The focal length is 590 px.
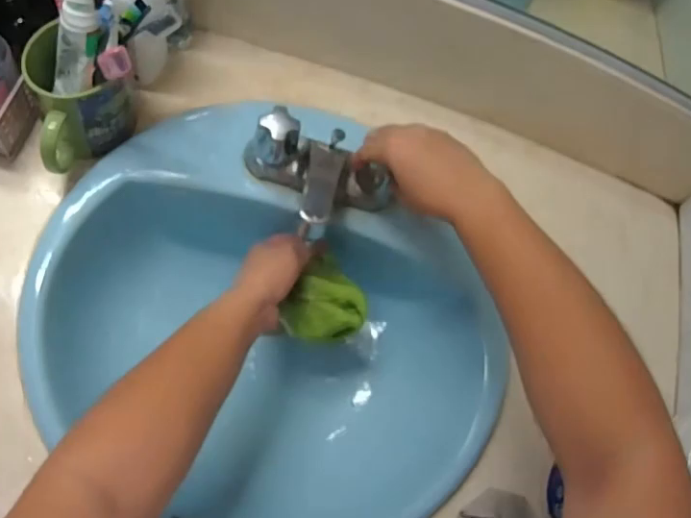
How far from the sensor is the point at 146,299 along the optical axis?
53.8 cm

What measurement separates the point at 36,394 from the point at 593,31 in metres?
0.87

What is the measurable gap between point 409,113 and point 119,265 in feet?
1.18

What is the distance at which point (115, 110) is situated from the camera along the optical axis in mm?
509

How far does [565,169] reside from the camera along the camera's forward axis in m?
0.69

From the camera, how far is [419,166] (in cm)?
43.9

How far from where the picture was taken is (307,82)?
63.7cm

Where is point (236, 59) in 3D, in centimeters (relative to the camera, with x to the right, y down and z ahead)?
(-11.9, -22.4, 63.0)

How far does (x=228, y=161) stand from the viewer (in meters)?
0.56

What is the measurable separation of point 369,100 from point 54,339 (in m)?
0.42

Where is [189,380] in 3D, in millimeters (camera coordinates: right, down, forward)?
(-104, 83, 384)

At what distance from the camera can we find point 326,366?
25.14 inches

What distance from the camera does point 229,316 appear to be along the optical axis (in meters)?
0.45

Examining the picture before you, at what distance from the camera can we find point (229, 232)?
1.911ft

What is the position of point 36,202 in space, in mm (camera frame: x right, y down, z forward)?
(-304, -54, 525)
